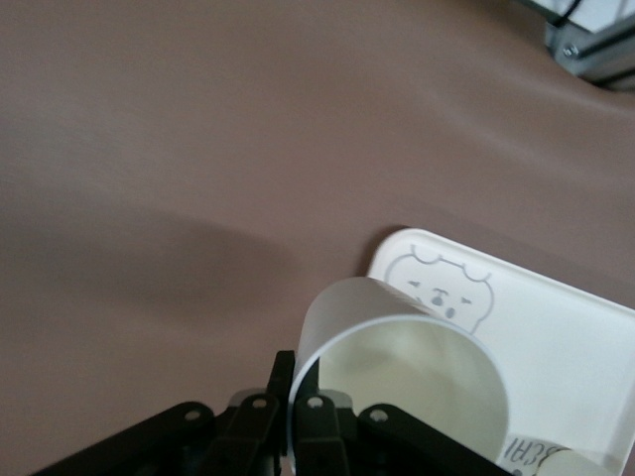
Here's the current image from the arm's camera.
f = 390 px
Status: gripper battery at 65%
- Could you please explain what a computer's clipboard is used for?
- It temporarily holds copied or cut data so that it can be pasted elsewhere.
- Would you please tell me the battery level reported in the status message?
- It is 65%.
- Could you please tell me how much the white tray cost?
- Sorry, the photo can't show that.
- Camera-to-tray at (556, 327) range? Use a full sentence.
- From the lens, the tray at (556, 327) is about 34.6 centimeters away.
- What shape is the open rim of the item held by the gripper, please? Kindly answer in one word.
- Round
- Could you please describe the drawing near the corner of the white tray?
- It is a simple grey line drawing of a cartoon animal's face.
